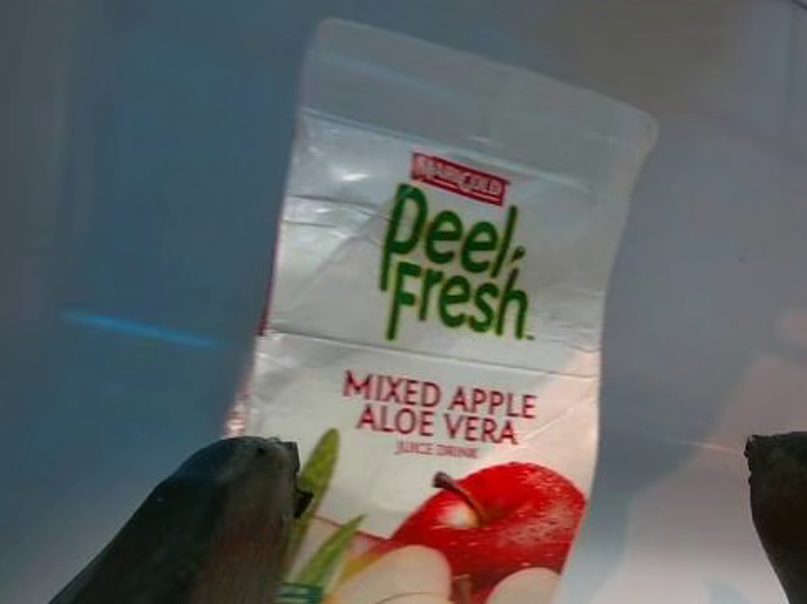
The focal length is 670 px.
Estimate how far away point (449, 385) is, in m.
0.116
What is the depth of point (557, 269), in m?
0.121
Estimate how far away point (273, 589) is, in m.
0.090
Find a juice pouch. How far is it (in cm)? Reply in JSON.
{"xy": [457, 194], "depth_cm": 11.2}
